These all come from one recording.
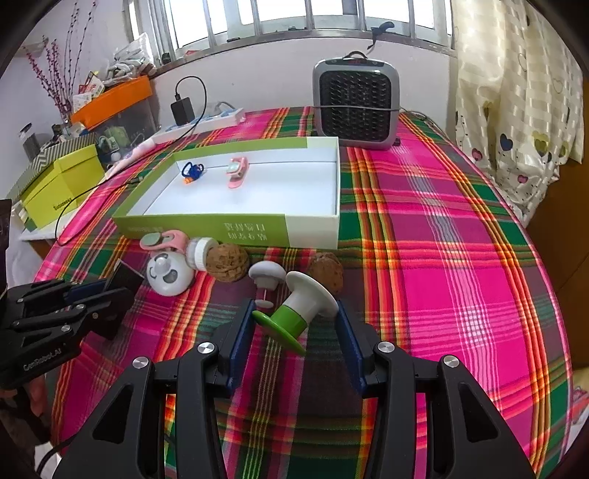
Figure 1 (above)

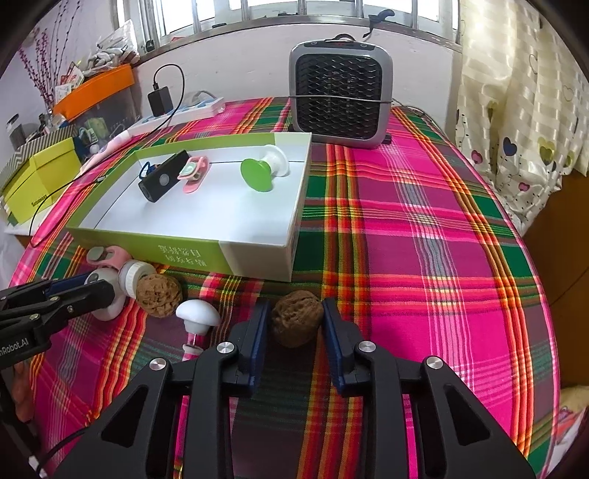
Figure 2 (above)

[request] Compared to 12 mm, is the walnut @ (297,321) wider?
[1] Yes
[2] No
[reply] 1
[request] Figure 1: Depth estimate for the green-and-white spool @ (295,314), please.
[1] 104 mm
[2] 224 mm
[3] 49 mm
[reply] 1
